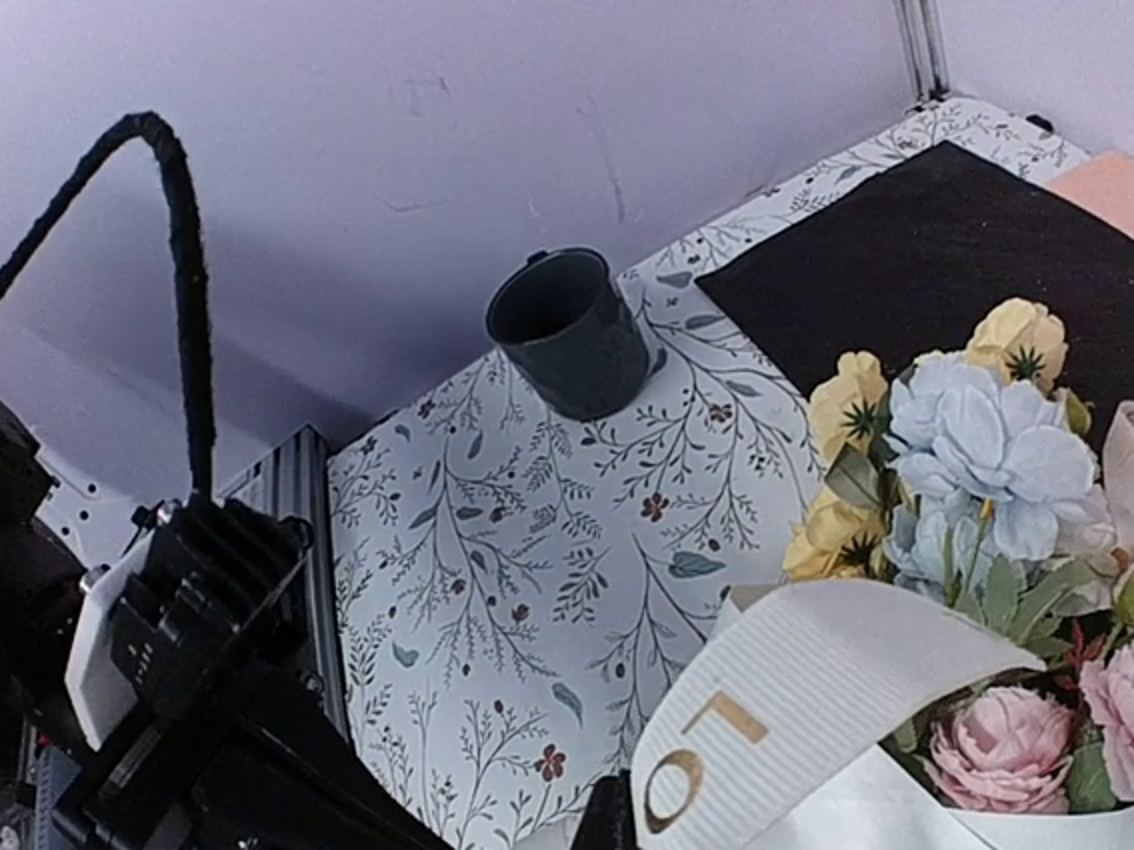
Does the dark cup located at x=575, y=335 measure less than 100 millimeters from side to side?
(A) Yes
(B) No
A
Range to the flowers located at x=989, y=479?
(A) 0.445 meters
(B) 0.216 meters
B
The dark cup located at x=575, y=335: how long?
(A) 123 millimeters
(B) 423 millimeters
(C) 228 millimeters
A
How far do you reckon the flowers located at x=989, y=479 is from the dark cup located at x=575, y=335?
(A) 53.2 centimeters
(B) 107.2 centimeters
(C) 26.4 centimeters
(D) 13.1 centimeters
C
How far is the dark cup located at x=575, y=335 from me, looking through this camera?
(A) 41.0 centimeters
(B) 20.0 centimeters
A
